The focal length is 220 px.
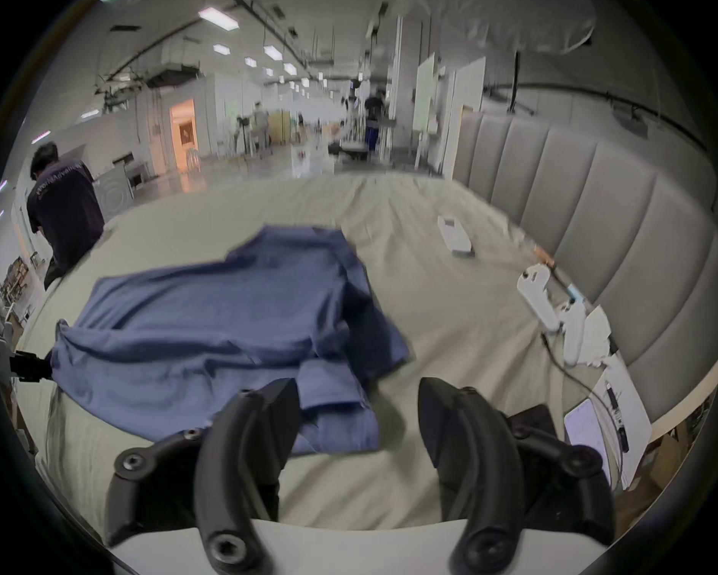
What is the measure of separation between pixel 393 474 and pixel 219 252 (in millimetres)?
443

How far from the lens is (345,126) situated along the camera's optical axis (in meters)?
3.037

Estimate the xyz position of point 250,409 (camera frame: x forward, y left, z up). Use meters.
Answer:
(0.066, 0.040, -0.046)

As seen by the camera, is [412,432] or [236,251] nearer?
[412,432]

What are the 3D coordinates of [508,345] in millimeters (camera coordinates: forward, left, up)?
(235, -197, -77)

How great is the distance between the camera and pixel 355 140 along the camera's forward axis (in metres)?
3.308

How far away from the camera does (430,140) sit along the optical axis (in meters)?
3.207

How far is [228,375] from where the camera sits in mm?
197

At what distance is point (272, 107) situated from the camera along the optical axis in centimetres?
449.2

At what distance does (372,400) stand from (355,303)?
0.116 metres

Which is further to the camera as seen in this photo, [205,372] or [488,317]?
[488,317]

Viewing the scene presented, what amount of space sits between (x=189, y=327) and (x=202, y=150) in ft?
24.775

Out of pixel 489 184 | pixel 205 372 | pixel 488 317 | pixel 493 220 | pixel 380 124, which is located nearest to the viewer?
pixel 205 372

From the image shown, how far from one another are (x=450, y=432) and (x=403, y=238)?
38.4cm

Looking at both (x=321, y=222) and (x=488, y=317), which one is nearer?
(x=488, y=317)

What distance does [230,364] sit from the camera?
0.675ft

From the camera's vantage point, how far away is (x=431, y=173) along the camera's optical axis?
10.117 ft

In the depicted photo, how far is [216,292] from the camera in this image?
285 millimetres

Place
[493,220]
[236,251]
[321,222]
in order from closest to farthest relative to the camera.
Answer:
[236,251], [321,222], [493,220]

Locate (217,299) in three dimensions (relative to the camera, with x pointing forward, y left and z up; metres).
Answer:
(0.276, 0.208, -0.017)

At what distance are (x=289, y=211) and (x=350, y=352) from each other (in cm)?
41.9

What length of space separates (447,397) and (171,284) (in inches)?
16.52

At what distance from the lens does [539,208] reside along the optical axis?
0.414m
